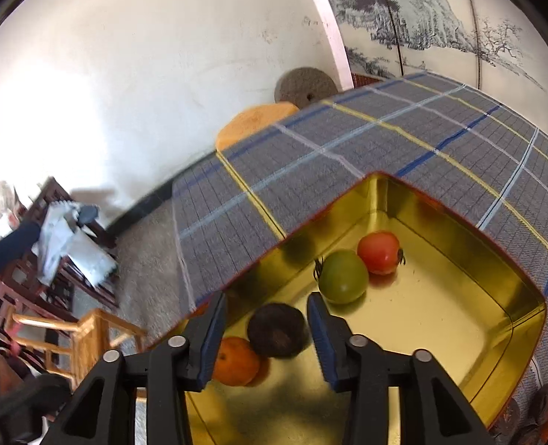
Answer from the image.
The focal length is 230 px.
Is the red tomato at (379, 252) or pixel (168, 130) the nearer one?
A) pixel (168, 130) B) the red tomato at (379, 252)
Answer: B
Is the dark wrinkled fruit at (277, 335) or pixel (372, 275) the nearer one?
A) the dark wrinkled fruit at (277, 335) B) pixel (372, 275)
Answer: A
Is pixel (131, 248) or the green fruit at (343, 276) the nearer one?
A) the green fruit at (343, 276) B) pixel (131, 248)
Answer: A
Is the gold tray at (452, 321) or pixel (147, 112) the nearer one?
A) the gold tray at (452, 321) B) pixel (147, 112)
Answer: A
